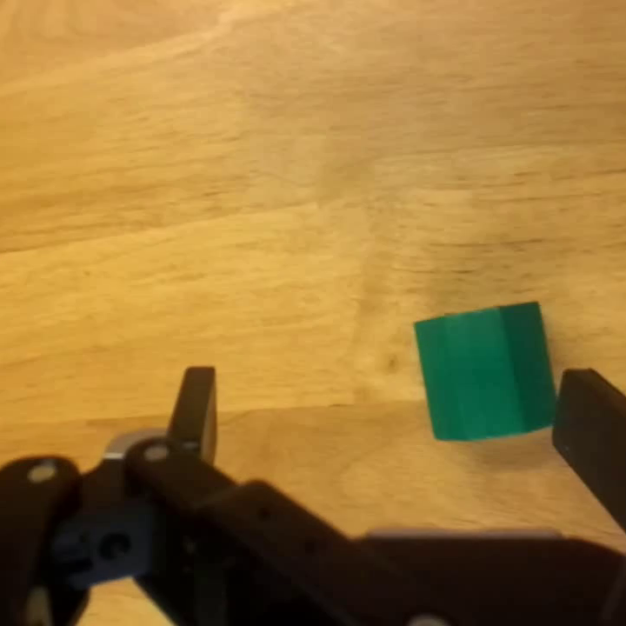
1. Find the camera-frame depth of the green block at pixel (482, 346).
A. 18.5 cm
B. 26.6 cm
A
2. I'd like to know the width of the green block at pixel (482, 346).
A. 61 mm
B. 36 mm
B
